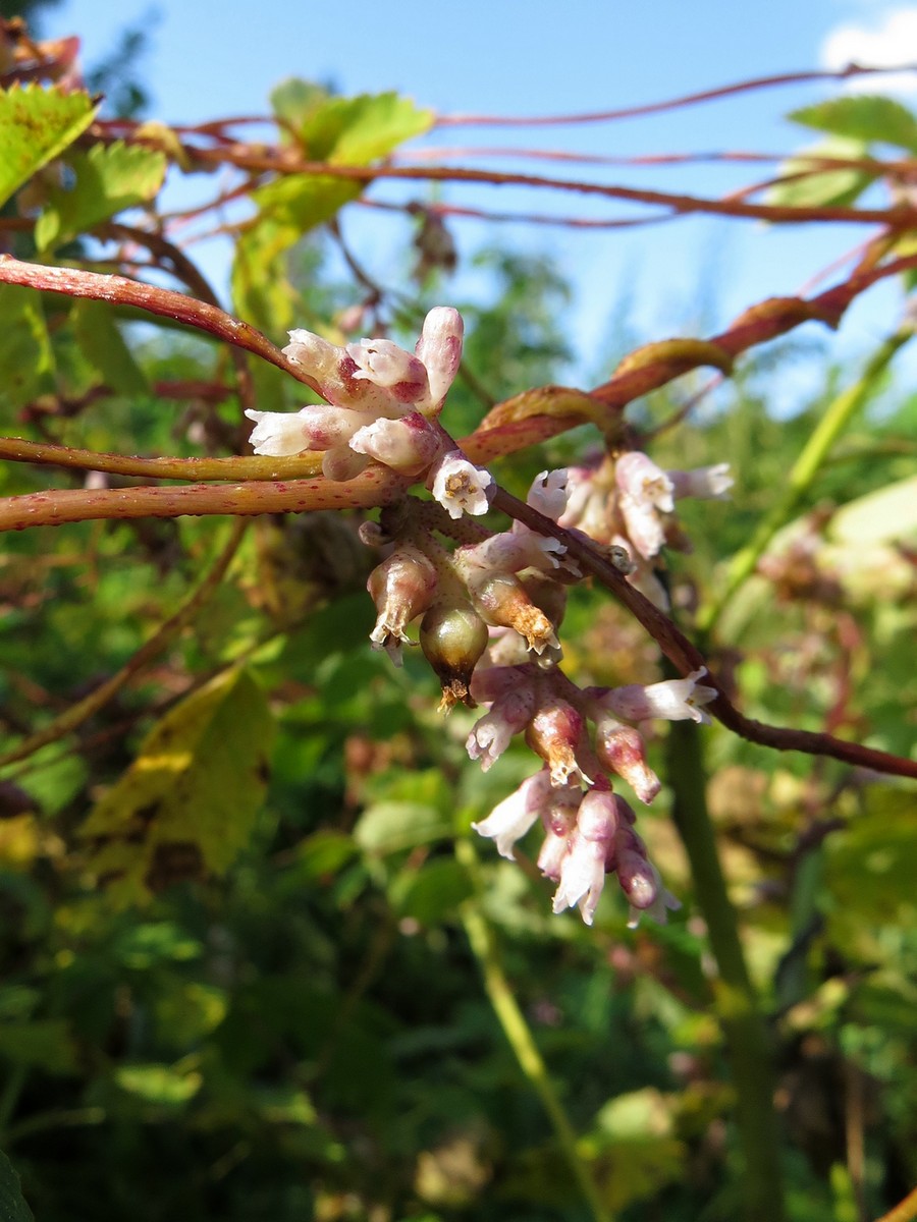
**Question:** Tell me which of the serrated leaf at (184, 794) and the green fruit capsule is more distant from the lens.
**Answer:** The serrated leaf is the more distant one.

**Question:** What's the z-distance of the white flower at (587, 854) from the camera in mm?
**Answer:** It's about 73 mm away.

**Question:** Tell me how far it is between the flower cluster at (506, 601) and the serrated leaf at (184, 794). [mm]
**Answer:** Close to 57 mm.

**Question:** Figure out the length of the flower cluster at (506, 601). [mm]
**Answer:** About 28 mm.

